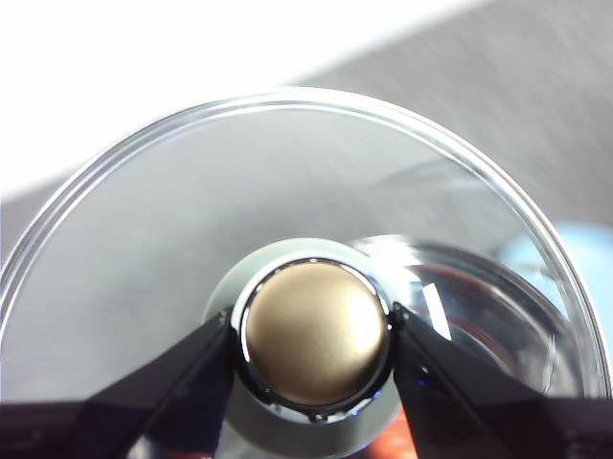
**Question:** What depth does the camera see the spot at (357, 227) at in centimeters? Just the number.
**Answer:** 57.6

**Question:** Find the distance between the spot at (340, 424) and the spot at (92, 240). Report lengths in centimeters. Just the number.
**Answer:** 60.2

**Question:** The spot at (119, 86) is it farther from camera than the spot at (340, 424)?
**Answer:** Yes

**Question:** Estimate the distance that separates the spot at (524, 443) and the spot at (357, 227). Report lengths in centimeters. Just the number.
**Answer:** 51.8

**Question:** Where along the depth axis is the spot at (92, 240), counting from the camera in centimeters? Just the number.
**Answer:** 62.2

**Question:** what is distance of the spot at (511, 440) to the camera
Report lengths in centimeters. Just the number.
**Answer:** 6.4

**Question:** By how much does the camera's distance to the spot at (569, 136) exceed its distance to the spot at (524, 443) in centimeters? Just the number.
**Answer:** 57.0

